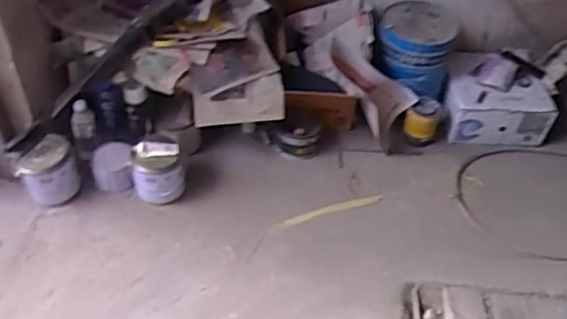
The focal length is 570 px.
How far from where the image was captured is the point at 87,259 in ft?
5.313

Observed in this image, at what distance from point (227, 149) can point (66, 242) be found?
58.9cm

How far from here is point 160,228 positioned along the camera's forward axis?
1708 mm

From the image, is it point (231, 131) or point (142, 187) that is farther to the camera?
point (231, 131)

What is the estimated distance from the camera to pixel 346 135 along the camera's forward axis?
6.777ft

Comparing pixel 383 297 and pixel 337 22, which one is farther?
pixel 337 22

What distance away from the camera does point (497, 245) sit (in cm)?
185.5

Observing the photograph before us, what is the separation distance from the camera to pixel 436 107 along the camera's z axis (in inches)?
82.82

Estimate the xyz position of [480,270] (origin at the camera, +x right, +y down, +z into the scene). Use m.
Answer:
(0.597, 0.336, 1.742)

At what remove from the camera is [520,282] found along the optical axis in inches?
68.13

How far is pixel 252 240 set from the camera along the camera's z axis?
1.722 meters

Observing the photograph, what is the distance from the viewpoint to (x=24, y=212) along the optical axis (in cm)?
172.1

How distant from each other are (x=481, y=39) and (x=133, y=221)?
4.888 ft

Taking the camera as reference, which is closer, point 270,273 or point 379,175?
point 270,273

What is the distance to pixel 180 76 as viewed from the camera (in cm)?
169.8

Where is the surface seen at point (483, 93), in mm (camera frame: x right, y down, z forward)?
(730, -240, 2089)

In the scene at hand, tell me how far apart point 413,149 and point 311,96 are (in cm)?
45.4

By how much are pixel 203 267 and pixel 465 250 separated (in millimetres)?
813

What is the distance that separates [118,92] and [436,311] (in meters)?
1.163

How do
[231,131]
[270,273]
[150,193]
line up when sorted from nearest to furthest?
[270,273] < [150,193] < [231,131]

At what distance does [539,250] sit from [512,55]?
0.806m

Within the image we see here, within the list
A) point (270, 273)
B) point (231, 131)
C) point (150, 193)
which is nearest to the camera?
point (270, 273)

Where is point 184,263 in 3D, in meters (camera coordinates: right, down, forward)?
(-0.282, 0.296, 1.637)
